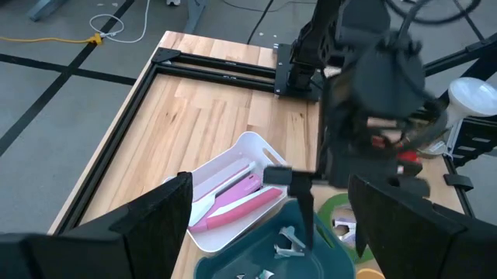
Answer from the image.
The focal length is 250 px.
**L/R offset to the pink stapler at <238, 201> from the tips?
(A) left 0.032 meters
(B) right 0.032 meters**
(A)

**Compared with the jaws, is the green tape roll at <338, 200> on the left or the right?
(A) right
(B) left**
(A)

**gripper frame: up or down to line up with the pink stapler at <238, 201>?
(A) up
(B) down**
(B)

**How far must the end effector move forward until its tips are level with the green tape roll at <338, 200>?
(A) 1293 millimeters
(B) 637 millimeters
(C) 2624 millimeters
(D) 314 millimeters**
(D)

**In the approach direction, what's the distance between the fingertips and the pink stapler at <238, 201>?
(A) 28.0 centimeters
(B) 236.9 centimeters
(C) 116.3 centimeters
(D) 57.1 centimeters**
(A)

